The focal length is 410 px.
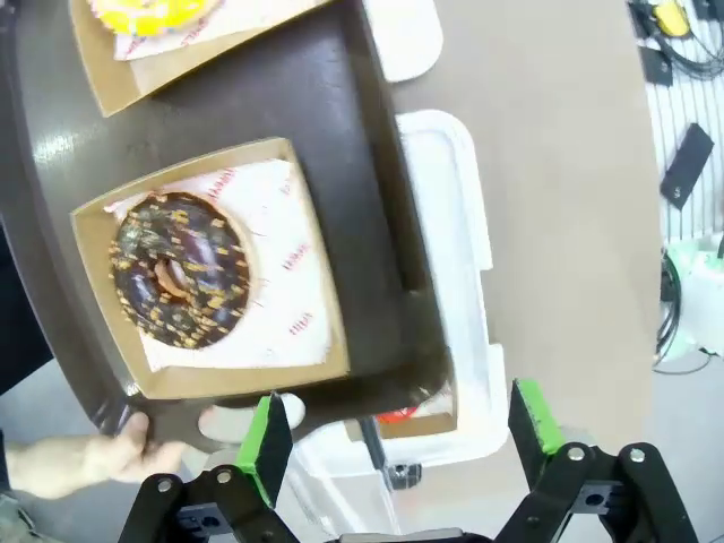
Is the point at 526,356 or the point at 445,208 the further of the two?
the point at 526,356

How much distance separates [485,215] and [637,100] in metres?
0.246

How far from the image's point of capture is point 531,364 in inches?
19.83

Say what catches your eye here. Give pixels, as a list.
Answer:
- chocolate donut [181, 269]

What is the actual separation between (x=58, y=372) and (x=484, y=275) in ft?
7.413

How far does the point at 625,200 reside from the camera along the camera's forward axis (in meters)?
0.421

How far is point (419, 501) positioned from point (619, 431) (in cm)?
35.1

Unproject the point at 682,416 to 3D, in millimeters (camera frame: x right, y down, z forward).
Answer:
(1329, 577, 1245)

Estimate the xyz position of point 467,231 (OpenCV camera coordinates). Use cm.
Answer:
(11.6, -5.0, 43.5)

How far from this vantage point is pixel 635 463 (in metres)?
0.081

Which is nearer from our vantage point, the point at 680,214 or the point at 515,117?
the point at 515,117

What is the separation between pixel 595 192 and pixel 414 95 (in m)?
0.239

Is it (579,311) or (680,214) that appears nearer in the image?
(579,311)

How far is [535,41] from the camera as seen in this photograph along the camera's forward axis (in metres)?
0.370

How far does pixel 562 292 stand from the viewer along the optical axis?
46.7 cm

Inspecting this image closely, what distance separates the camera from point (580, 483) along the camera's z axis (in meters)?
0.079

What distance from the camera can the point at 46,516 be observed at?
7.941 ft

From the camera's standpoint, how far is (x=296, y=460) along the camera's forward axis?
0.576 m
